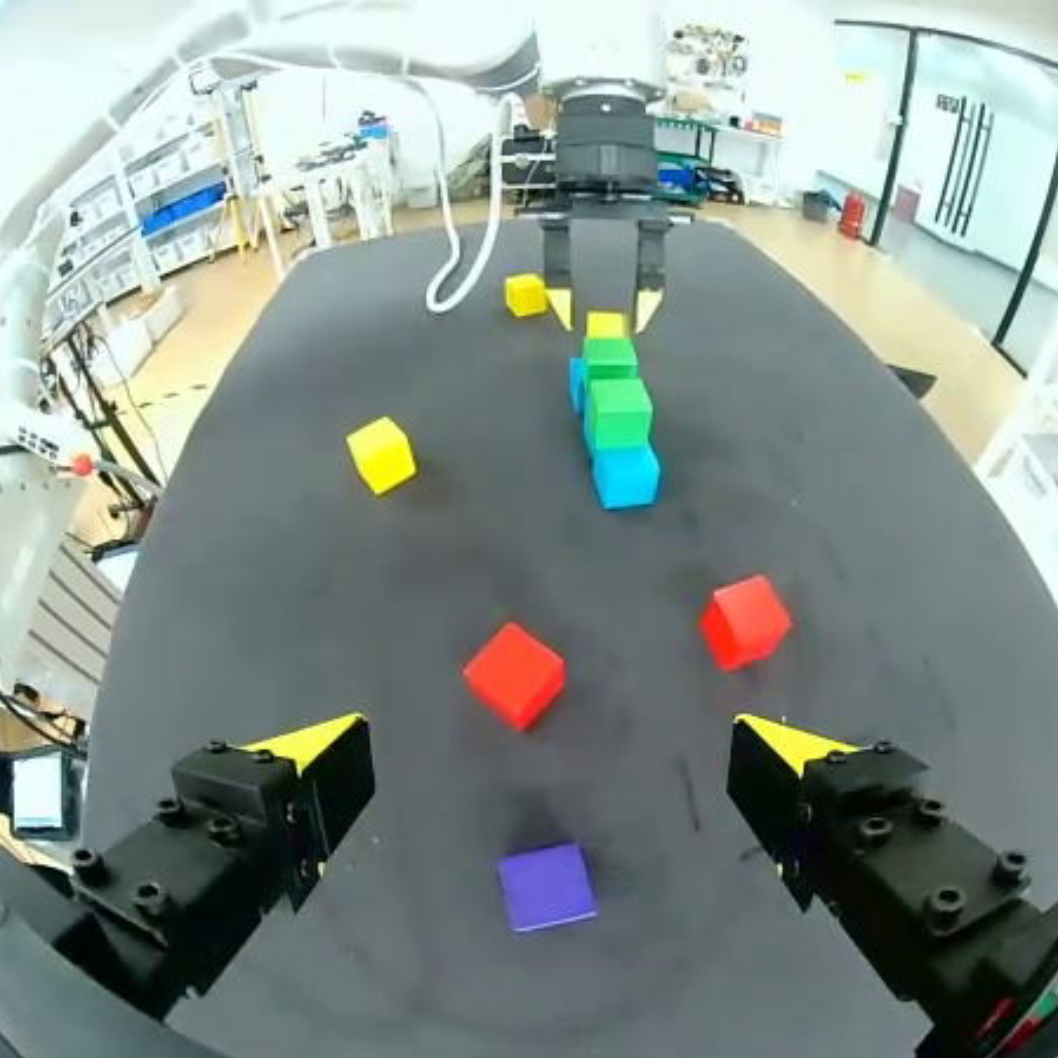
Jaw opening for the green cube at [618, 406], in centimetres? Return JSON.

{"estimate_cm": 3}

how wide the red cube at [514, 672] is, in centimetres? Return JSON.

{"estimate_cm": 4}

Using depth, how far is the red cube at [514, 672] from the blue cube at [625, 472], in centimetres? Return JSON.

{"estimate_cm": 13}

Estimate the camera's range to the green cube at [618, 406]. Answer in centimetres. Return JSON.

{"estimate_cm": 26}

